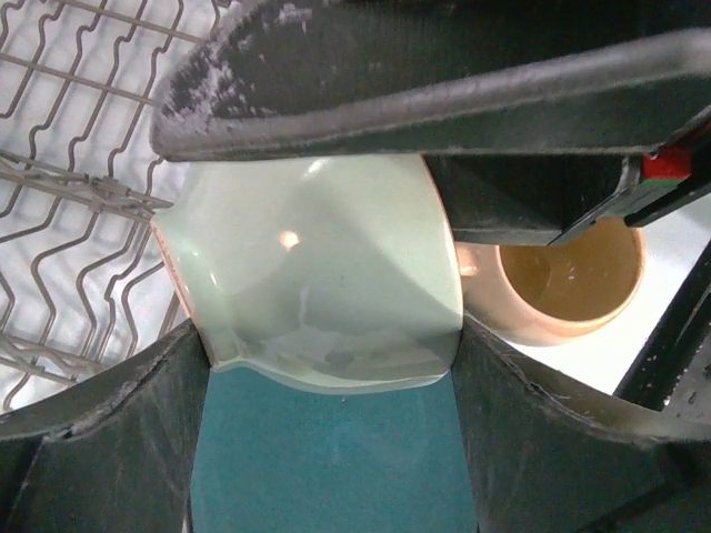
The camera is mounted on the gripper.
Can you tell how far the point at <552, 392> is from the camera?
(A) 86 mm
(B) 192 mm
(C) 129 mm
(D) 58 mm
(A)
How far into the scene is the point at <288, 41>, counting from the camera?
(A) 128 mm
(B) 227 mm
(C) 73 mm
(C)
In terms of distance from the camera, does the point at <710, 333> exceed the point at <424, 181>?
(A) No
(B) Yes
(B)
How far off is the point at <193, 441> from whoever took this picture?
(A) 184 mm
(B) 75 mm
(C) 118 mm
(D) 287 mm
(C)
